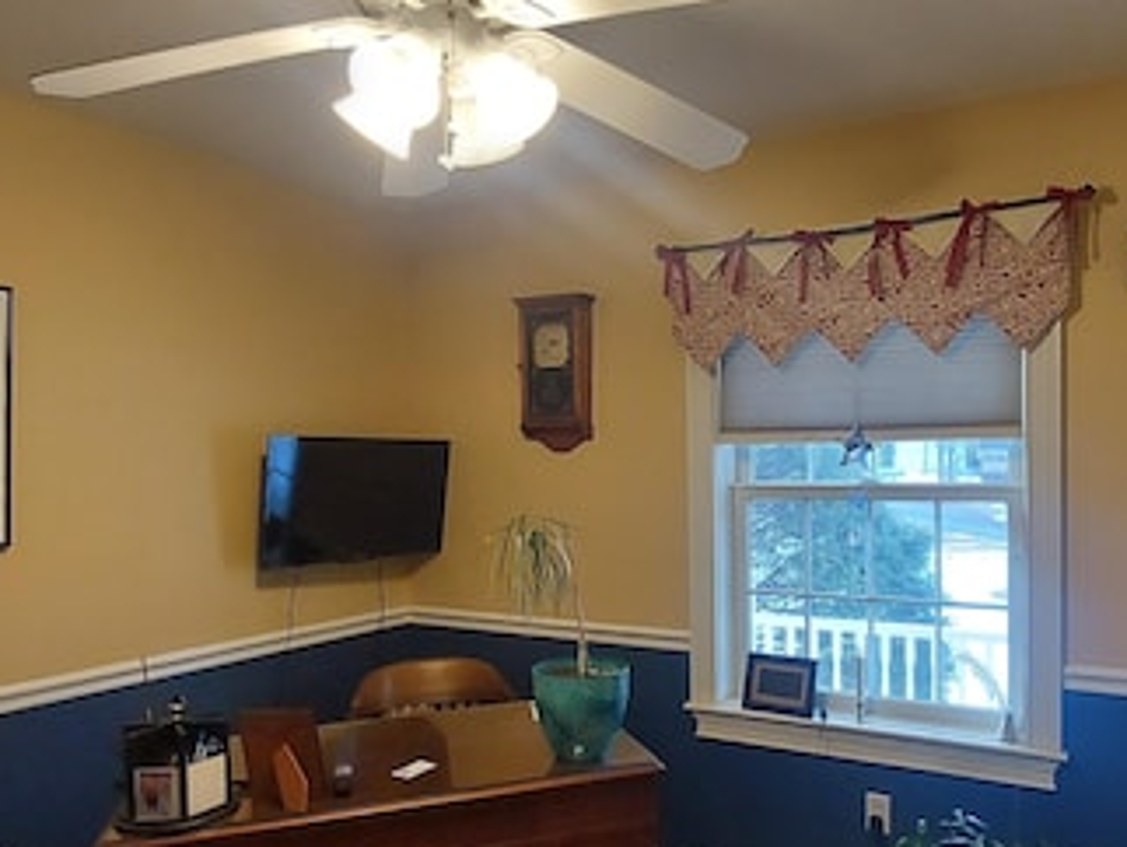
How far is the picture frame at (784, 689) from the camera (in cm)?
302.7
